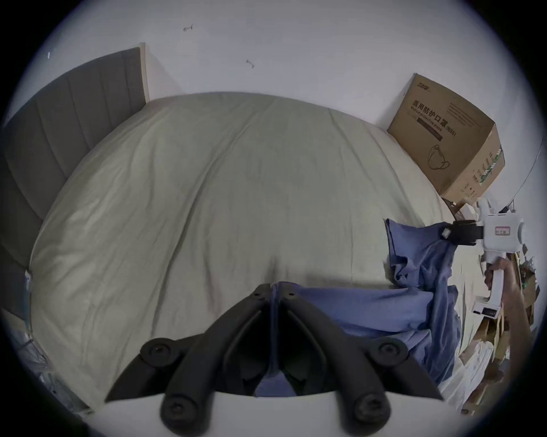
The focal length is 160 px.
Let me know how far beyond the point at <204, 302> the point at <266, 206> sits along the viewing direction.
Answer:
The difference in camera distance, the point at <266, 206> minus the point at <204, 302>, is 93 millimeters.
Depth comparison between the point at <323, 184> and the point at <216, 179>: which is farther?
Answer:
Of the point at <323, 184> and the point at <216, 179>, the camera is farther from the point at <323, 184>.
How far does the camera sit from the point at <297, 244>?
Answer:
The scene depth at the point at <297, 244> is 228 millimeters.
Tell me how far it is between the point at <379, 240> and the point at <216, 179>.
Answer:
From the point at <379, 240> to the point at <216, 179> it is 316 millimeters.
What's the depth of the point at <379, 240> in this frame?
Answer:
Seen from the camera, the point at <379, 240> lies at a depth of 258 millimeters.
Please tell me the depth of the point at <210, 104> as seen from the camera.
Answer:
In camera coordinates, the point at <210, 104> has a depth of 505 millimeters.
